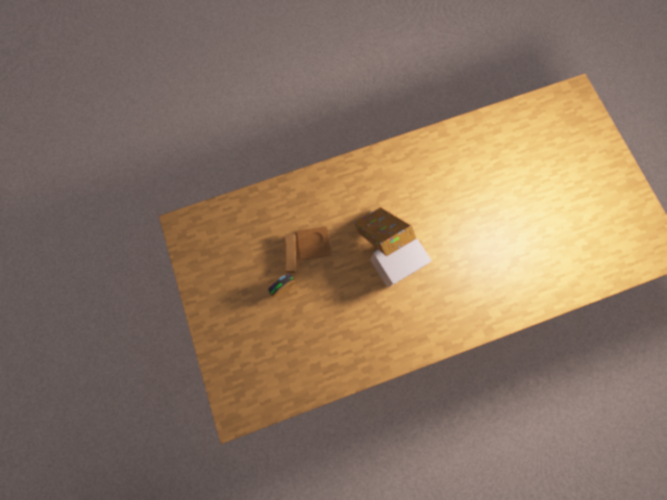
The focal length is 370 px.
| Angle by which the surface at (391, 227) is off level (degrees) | 52 |
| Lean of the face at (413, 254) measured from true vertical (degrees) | 90 |
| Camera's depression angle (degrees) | 78 |
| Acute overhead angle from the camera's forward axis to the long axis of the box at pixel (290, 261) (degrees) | 1 |
